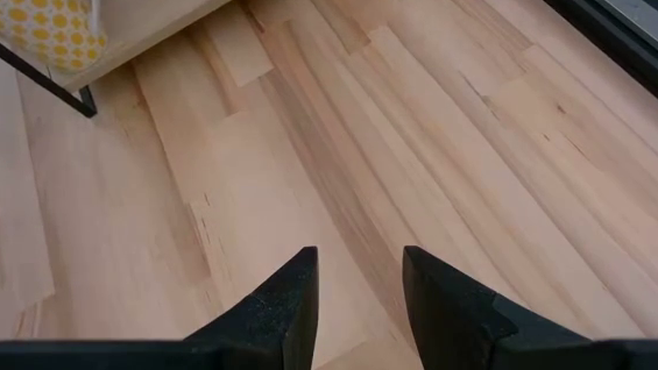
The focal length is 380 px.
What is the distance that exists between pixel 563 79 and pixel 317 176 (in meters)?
0.229

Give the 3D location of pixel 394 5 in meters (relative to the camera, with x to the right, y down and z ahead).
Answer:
(0.067, -0.185, 0.394)

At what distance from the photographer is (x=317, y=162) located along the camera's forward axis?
1.115ft

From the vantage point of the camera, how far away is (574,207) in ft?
0.935

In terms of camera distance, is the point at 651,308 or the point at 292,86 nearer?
the point at 651,308

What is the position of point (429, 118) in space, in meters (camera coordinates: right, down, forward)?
(0.088, -0.059, 0.337)

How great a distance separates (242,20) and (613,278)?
1.376ft

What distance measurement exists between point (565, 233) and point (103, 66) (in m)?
0.439

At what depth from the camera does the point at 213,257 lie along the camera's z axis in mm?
322

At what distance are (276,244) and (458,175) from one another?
0.527ft

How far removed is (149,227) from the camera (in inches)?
13.60

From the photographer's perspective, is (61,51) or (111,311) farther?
(61,51)

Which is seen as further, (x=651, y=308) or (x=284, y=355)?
(x=651, y=308)

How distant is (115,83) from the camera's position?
0.424 metres

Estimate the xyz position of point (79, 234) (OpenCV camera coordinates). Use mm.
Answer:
(-236, 47, 356)

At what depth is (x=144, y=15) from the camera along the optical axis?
1.270 ft

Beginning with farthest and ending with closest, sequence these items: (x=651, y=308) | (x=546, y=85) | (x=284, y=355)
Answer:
(x=546, y=85), (x=651, y=308), (x=284, y=355)

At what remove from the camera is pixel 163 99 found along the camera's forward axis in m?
0.402

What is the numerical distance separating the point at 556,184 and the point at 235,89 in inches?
11.97

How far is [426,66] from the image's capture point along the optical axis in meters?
0.358

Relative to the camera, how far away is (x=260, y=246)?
0.319 metres

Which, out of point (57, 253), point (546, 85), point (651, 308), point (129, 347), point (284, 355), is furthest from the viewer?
point (57, 253)

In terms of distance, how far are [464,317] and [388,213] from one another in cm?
24.3
